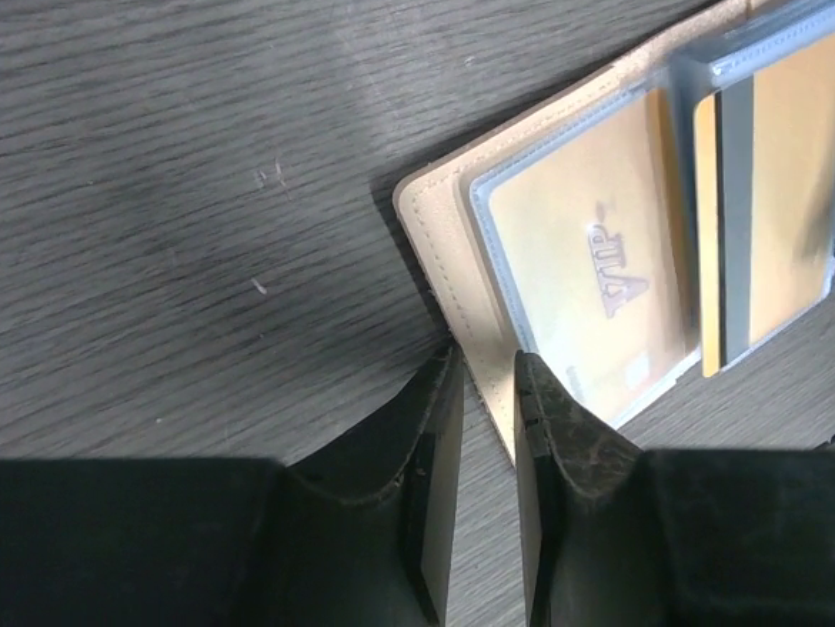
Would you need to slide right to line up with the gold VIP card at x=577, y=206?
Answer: yes
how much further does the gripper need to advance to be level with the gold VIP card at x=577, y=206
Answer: 1.0 inches more.
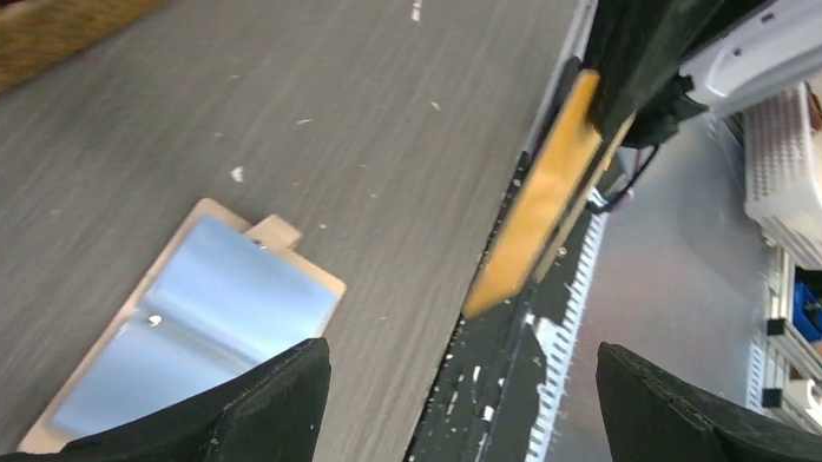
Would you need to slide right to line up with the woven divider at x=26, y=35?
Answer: no
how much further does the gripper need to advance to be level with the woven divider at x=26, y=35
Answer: 6.2 inches more.
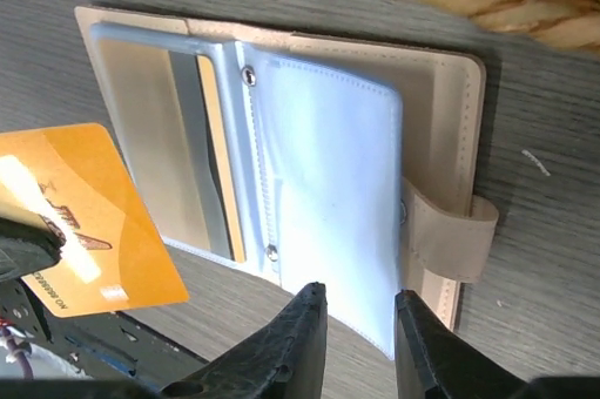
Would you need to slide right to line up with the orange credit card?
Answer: no
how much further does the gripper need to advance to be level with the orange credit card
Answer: 1.2 inches more.
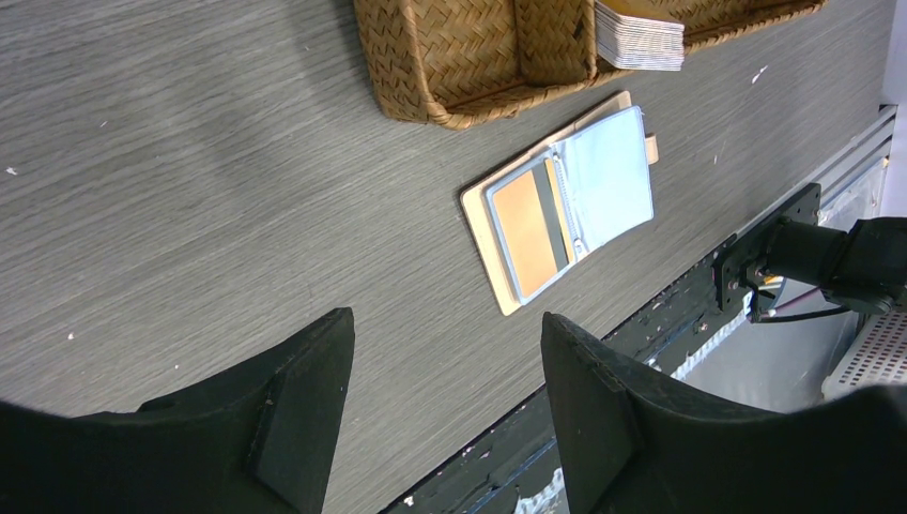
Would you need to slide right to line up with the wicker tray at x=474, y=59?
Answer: yes
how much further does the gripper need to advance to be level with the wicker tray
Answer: 7.1 inches more.
